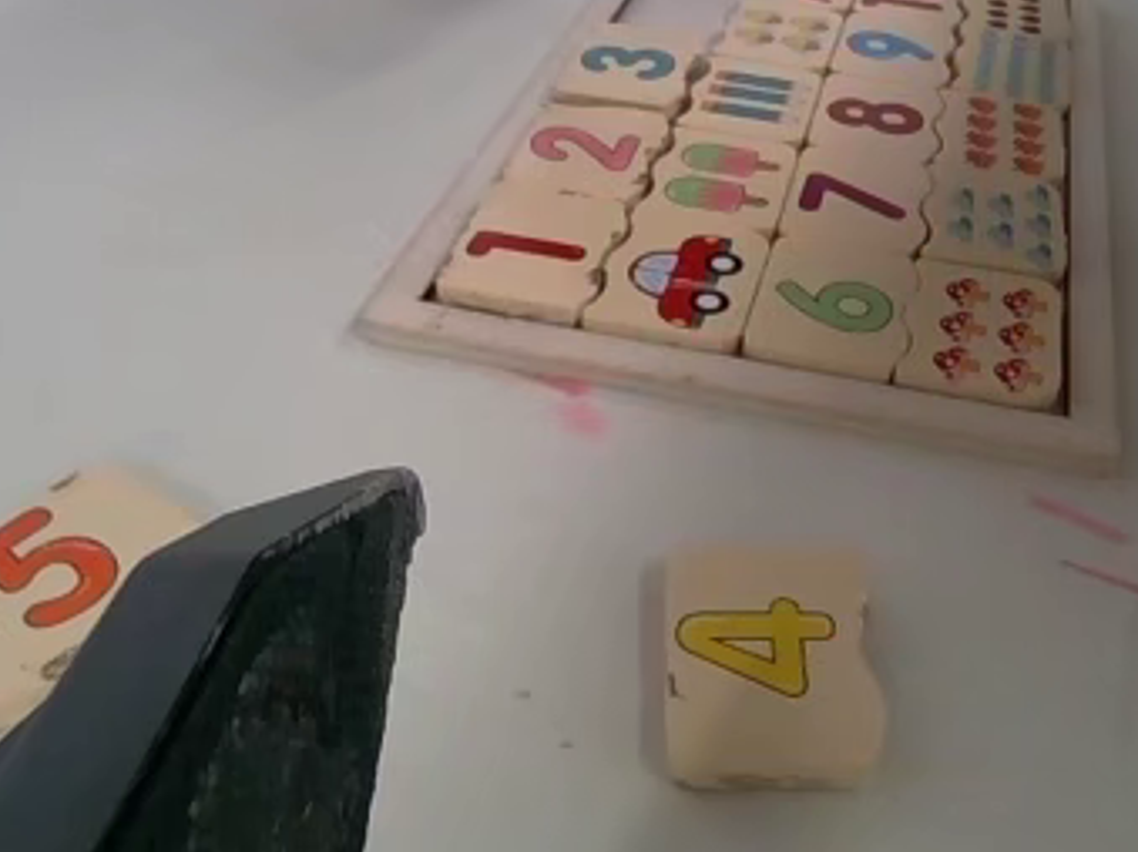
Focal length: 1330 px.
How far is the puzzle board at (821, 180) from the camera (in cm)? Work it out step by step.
Actual size ≈ 12.6 cm
Edges: (503, 122), (1107, 234)
Size in the image = sqrt((1107 - 503)^2 + (234 - 122)^2) = 614 px
Depth = focal length * actual size / size in the image = 1330 * 12.6 / 614 = 27.3 cm
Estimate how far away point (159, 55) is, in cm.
29.5
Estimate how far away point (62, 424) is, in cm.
20.2
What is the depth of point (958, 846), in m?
0.160
